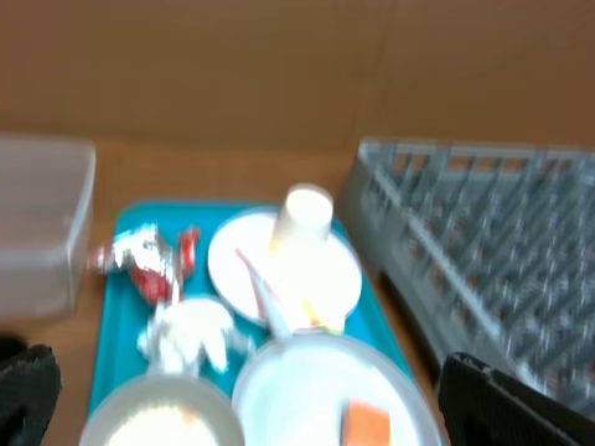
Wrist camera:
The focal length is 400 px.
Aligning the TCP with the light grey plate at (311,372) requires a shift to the right.
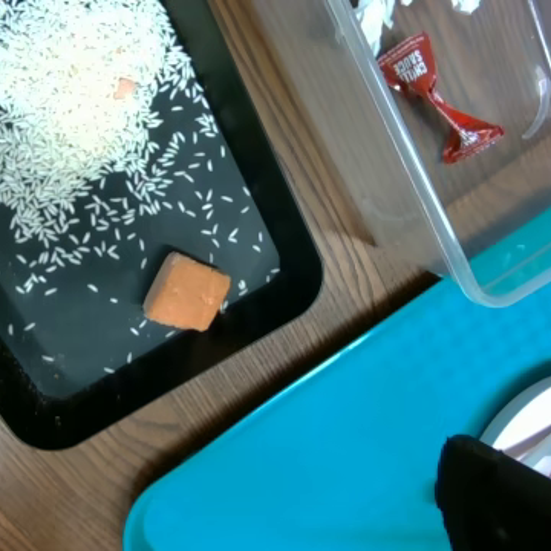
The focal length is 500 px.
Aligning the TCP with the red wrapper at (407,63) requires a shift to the right.
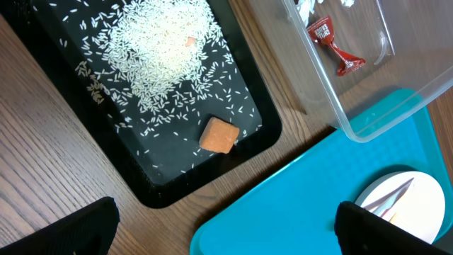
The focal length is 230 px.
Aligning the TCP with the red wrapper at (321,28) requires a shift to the right.
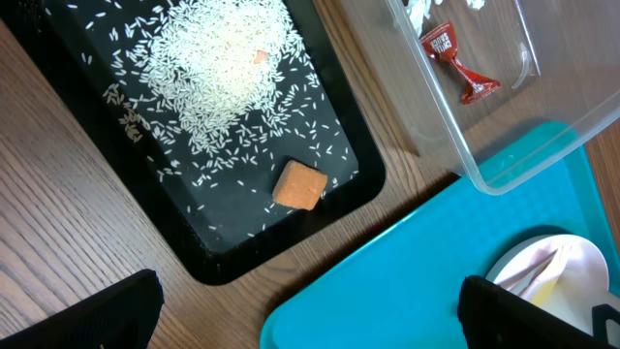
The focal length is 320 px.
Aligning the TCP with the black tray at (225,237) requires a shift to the left.
